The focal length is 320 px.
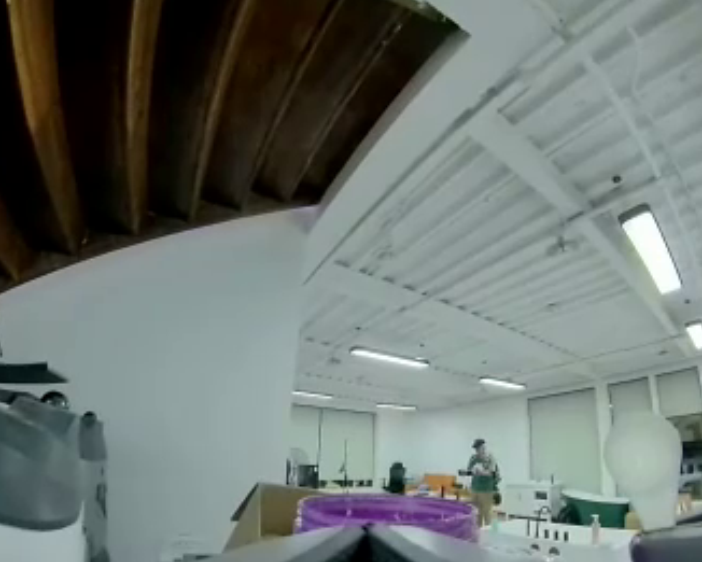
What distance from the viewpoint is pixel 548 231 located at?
2.202m

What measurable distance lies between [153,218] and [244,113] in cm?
65.2

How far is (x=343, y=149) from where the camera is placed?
5.760ft

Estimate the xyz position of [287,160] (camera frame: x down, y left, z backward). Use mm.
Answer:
(-607, 311, -1639)

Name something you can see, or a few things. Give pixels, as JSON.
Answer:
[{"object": "scoop", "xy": [642, 459]}]

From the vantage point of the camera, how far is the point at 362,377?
14.232ft

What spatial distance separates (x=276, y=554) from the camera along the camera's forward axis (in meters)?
0.069

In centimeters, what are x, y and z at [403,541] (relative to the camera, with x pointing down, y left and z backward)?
(7.8, -1.6, -7.7)

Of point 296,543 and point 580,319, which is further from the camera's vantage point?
point 580,319

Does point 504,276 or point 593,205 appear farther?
point 504,276

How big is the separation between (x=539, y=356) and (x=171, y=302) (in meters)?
4.351

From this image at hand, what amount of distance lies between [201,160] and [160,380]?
92.5cm

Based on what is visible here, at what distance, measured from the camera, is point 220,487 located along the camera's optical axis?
1200 mm

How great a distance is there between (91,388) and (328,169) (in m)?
1.596

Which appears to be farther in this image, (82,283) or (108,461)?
(82,283)

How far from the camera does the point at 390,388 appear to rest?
14.897 feet

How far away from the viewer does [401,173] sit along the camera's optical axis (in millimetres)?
1637

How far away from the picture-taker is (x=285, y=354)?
1.660m
